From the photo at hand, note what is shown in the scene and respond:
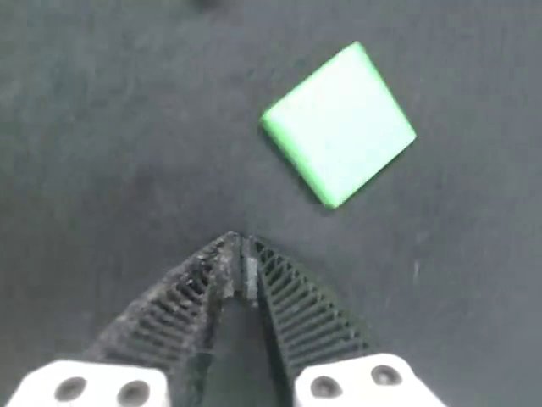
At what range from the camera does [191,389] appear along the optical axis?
0.09 meters

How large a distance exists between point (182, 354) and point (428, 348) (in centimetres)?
10.7

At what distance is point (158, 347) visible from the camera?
0.09 metres

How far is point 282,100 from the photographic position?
119mm

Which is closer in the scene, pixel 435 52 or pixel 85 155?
pixel 85 155

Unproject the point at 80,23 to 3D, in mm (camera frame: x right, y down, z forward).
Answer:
(-51, -48, 106)

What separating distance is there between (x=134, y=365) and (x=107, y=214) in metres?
0.05

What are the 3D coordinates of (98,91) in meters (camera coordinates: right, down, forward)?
(-0.048, -0.030, 0.110)

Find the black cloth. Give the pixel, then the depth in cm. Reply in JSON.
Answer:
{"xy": [101, 110], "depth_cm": 11.1}

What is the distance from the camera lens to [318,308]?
0.315 ft

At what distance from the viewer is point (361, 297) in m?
0.14

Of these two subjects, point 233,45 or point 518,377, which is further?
point 518,377

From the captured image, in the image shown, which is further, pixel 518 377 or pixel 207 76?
pixel 518 377

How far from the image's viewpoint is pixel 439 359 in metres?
0.15

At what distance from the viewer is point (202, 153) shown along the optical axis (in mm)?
119

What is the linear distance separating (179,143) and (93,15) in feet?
0.14

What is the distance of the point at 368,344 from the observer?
0.09 meters

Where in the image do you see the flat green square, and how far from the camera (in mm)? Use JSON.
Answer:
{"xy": [340, 123], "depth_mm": 124}

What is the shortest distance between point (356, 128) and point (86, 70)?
83 mm
